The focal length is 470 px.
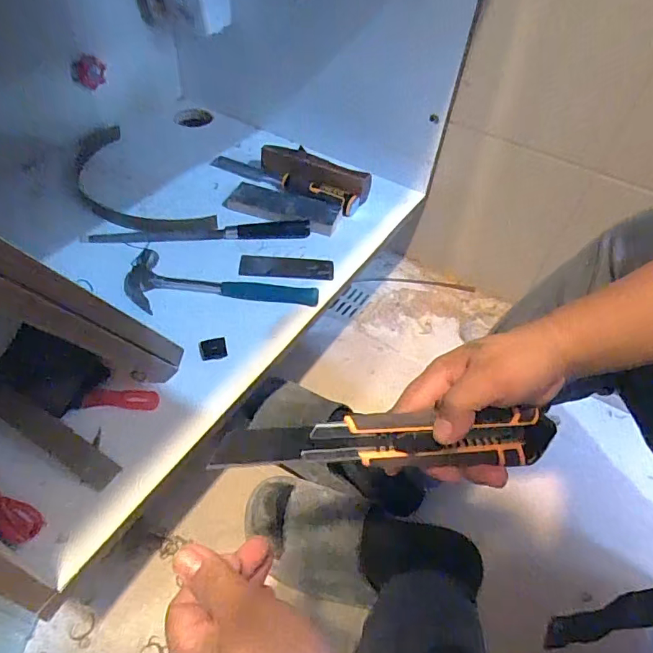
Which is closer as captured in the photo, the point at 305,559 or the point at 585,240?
the point at 305,559

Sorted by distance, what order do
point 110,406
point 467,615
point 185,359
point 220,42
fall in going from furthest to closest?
point 220,42
point 185,359
point 110,406
point 467,615

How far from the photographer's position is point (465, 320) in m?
0.87

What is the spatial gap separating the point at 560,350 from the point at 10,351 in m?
0.54

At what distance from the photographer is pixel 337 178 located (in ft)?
2.57

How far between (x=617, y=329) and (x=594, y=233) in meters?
0.52

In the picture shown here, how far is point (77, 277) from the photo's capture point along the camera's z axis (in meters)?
0.65

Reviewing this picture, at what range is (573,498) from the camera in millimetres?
684

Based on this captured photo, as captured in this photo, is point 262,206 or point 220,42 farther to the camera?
point 220,42

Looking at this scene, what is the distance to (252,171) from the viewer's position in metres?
0.83

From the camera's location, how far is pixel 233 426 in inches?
24.44

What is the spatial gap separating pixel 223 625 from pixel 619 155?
30.82 inches

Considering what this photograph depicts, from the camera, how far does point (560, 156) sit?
714mm

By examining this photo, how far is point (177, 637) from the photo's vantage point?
0.26 meters

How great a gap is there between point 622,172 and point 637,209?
0.07 meters

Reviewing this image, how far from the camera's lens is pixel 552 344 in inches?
13.36

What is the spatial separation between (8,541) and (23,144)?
76.7cm

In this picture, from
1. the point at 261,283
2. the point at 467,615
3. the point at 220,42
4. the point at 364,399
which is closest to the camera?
the point at 467,615

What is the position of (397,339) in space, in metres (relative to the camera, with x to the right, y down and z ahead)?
(0.126, 0.024, 0.836)

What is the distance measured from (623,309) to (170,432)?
43.1cm

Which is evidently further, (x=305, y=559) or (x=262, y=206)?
(x=262, y=206)

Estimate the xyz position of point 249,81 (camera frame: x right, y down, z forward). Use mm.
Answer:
(-163, -519, 1001)

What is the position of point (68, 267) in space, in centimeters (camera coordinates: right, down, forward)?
(-35.4, -8.0, 64.9)
